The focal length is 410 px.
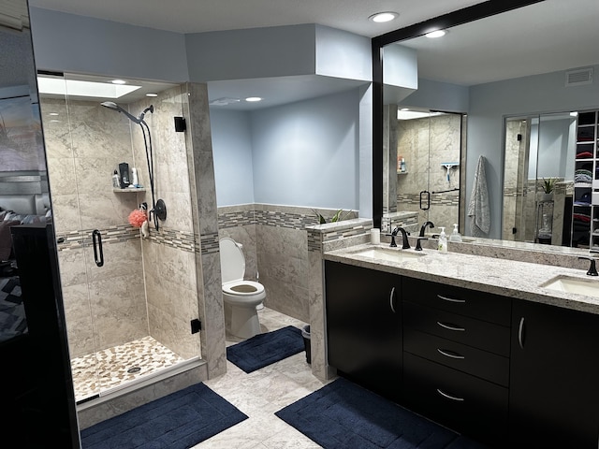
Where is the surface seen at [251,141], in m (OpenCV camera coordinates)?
(-0.51, -0.88, 4.34)

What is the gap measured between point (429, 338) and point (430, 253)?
64 centimetres

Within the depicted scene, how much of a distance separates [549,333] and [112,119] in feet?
10.8

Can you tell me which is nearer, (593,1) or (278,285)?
(593,1)

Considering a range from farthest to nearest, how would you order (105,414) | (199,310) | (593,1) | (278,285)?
(278,285) → (199,310) → (105,414) → (593,1)

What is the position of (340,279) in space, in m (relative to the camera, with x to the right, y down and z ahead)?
(0.28, 0.37, 2.75)

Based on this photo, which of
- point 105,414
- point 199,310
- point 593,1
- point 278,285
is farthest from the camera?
point 278,285

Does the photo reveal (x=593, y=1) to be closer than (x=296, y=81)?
Yes

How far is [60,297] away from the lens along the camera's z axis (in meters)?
0.55

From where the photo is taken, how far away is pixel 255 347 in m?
3.49

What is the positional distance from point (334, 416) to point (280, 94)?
8.01ft

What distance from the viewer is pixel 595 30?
6.72ft

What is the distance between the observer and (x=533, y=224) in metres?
2.37

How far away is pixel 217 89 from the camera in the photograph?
3.01m

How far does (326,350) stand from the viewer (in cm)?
293

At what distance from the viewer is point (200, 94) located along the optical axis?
2789 mm

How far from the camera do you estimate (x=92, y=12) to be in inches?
89.1

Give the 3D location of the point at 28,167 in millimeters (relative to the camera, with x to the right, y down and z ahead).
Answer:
(-332, -69, 498)

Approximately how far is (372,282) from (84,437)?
1.95 meters

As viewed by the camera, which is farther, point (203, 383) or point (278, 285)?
point (278, 285)

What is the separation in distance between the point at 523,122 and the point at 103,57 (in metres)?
2.48

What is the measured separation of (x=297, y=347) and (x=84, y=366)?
1.65 m

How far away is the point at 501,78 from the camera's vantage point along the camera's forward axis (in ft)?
7.97
